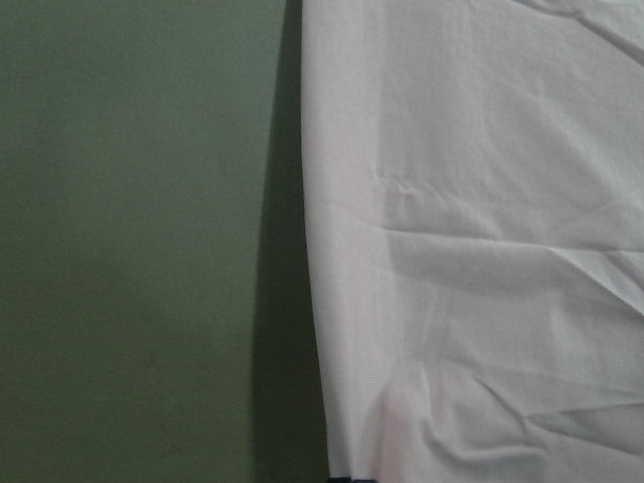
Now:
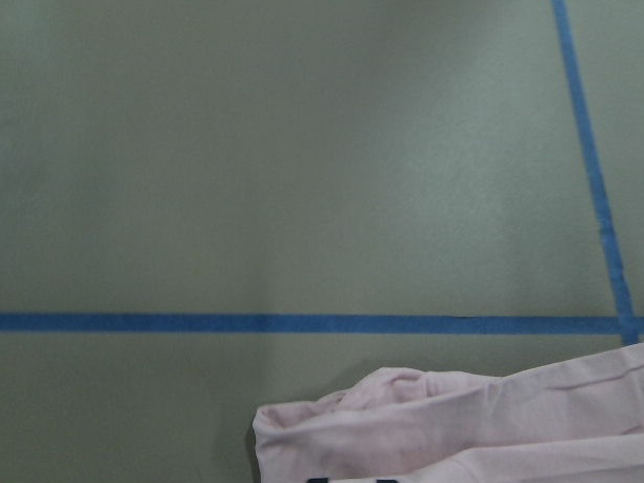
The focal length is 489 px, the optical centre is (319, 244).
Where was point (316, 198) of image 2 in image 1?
out of view
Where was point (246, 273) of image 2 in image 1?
out of view
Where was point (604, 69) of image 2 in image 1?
out of view
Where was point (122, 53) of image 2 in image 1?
out of view
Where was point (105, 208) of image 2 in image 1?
out of view
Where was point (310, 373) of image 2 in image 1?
out of view
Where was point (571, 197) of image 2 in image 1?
out of view
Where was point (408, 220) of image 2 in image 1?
out of view
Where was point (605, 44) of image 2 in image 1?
out of view
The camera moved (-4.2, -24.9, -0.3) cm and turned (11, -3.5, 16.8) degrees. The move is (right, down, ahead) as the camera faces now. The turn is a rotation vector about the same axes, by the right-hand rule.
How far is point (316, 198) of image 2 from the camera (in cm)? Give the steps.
Same point in image 1: out of view, so can't triangulate
Depth ≈ 31.3 cm
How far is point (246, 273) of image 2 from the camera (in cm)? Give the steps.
Same point in image 1: out of view, so can't triangulate
Depth ≈ 29.2 cm
